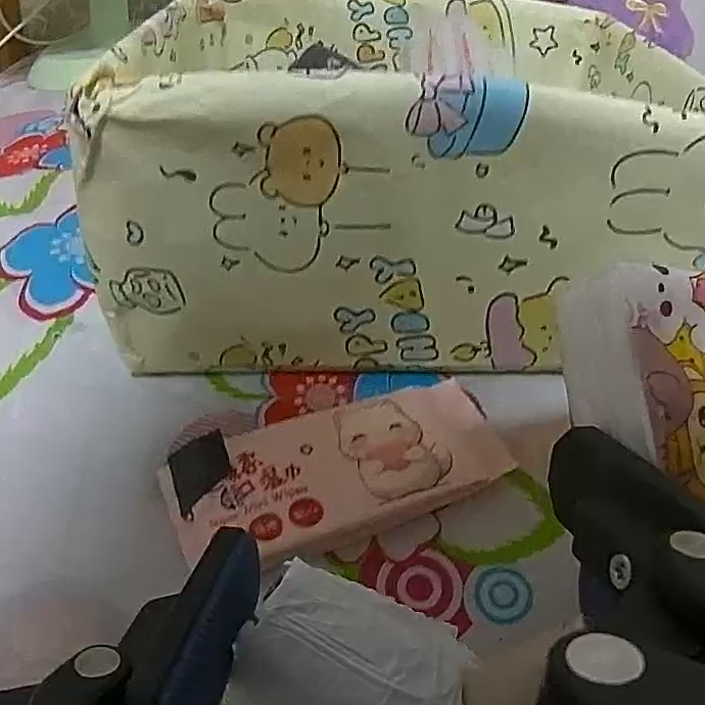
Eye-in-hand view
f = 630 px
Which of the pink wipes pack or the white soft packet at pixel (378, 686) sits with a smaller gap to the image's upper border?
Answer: the pink wipes pack
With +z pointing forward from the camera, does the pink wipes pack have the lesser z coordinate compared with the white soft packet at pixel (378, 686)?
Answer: no
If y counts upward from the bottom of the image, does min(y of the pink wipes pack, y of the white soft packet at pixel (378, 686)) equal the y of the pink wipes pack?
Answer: no
